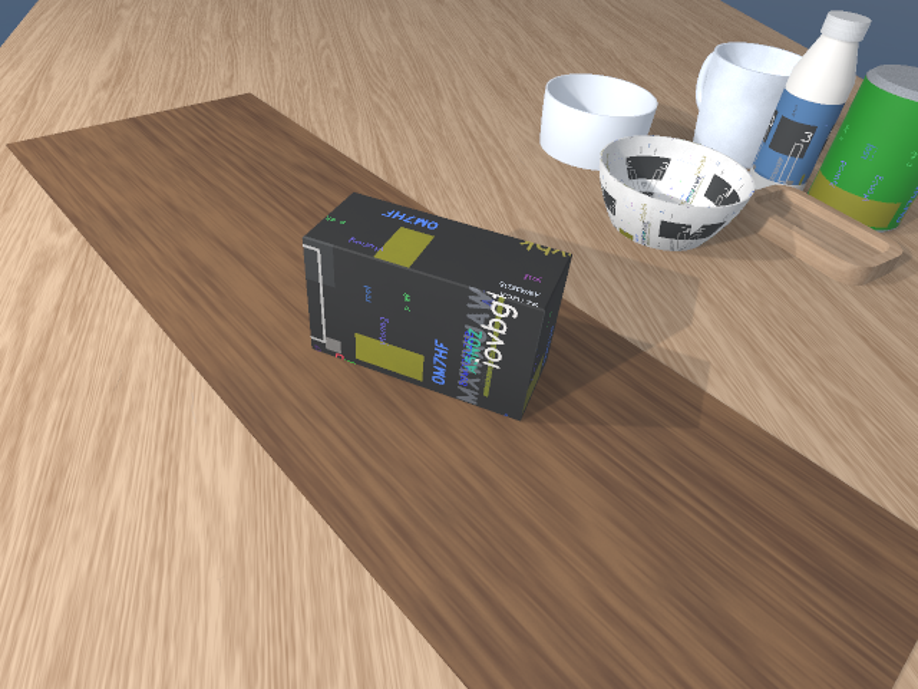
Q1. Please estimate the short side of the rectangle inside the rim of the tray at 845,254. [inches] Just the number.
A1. 1.9

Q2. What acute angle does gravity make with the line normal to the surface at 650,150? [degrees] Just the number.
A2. 75

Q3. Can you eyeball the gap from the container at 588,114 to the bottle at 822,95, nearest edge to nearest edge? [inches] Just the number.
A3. 3.6

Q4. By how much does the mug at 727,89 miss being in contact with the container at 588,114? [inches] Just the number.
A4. 2.0

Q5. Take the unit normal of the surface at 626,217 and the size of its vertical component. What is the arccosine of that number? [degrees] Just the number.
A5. 66

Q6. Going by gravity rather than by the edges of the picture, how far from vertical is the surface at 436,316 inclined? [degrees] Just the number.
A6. 0

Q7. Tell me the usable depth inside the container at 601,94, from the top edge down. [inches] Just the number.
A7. 1.8

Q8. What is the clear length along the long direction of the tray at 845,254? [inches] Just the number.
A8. 3.8

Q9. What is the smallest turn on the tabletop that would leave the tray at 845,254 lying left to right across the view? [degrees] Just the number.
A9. 58

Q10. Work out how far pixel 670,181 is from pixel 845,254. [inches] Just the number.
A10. 5.5

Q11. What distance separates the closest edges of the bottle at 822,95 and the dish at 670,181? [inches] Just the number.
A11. 2.6

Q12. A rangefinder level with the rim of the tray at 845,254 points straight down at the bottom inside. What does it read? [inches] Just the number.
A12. 0.3

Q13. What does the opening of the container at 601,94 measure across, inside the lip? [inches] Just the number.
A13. 3.7

